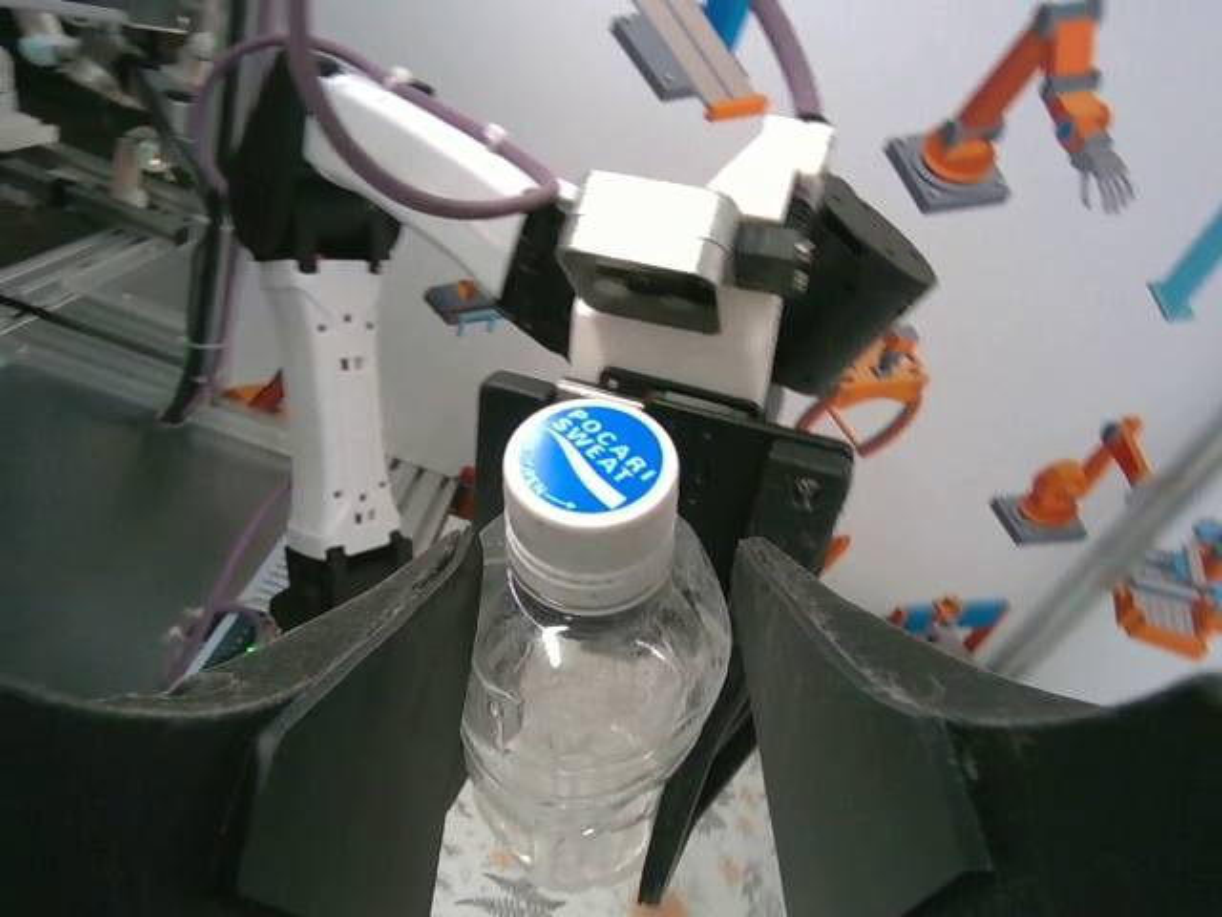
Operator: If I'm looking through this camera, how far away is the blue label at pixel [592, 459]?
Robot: about 12.1 cm
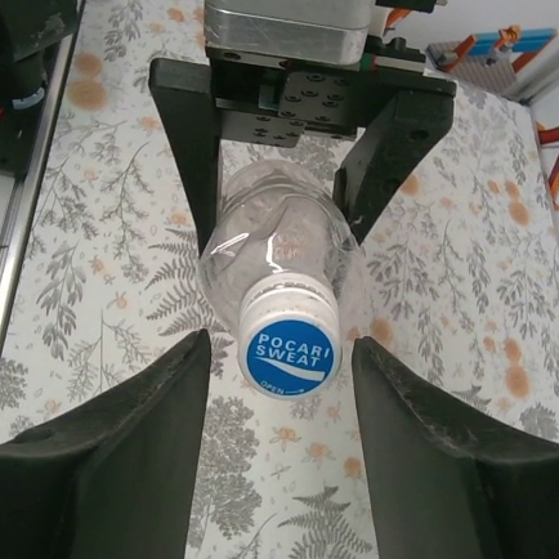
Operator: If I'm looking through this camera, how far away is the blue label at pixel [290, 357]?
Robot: about 14.0 cm
